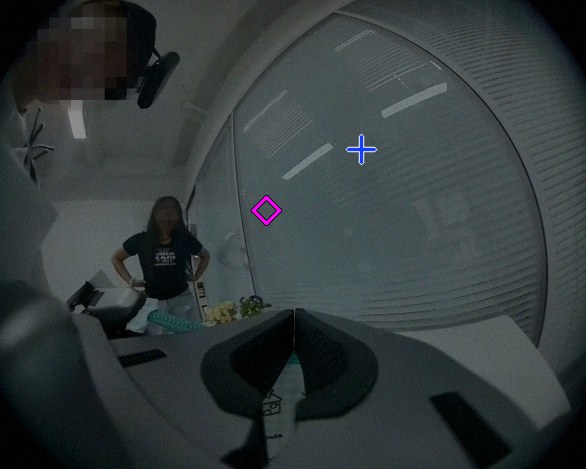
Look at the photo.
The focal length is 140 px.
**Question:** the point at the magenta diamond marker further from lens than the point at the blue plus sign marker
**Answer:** yes

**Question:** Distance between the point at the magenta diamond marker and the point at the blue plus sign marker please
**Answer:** 18.1 inches

